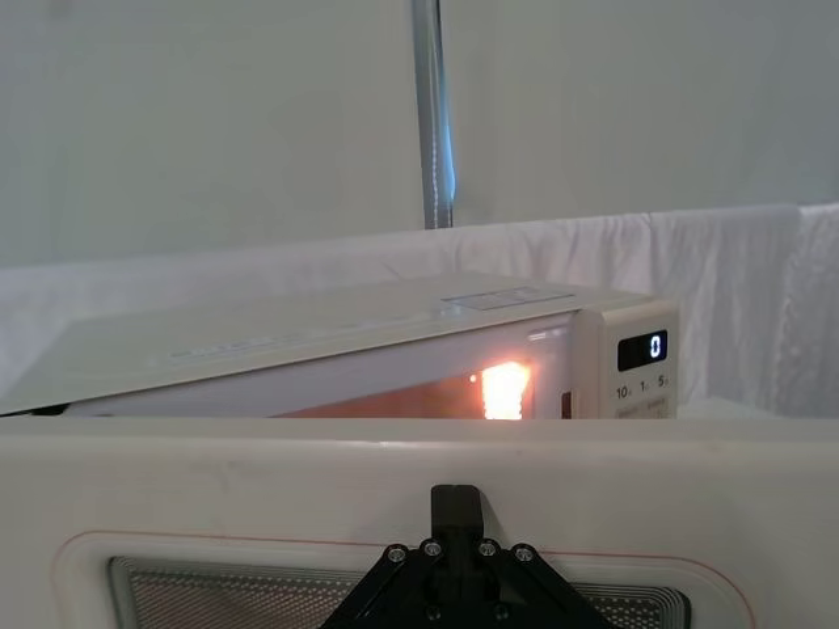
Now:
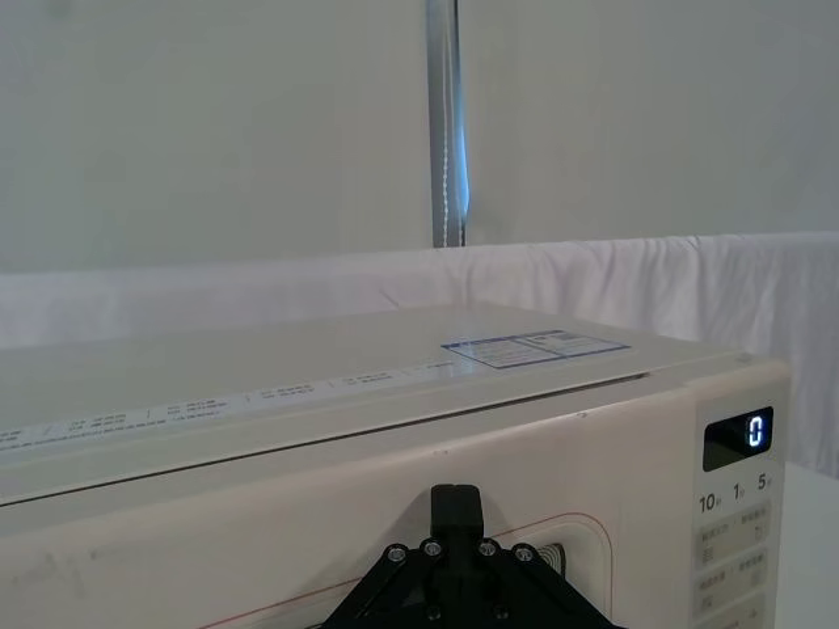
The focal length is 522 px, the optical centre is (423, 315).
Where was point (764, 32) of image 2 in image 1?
[713, 27]
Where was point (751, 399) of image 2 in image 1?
[651, 324]
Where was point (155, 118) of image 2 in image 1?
[184, 123]
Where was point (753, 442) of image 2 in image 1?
[653, 353]
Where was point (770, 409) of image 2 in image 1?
[665, 331]
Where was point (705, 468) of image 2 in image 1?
[619, 369]
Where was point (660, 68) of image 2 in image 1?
[620, 63]
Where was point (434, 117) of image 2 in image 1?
[422, 114]
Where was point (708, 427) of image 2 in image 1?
[620, 342]
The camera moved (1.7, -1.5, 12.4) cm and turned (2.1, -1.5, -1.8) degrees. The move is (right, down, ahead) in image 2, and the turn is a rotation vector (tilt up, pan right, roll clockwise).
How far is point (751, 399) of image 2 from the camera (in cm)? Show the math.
In image 1: (651, 324)
Lens distortion: small
Without the rotation = (651, 324) rotated by (-2.1, 1.5, 1.8) degrees = (667, 351)
Shift in x = 667 − 751 = -84 px
Pixels from centre = 667 − 423 = 244 px
Depth = (focal length × move right − pixels from centre × move ahead) ÷ shift = (522 × 1.7 − 244 × 12.4) ÷ (-84) = (887.4 − 3025.6) ÷ (-84) = -2138.2 ÷ (-84) = 25.5 cm
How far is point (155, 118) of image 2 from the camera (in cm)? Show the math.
In image 1: (184, 123)
Lens distortion: small
Without the rotation = (184, 123) rotated by (-2.1, 1.5, 1.8) degrees = (209, 139)
Shift in x = 209 − 155 = 54 px
Pixels from centre = 209 − 423 = -214 px
Depth = (focal length × move right − pixels from centre × move ahead) ÷ shift = (522 × 1.7 − (-214) × 12.4) ÷ 54 = (887.4 − (-2653.6)) ÷ 54 = 3541 ÷ 54 = 65.6 cm
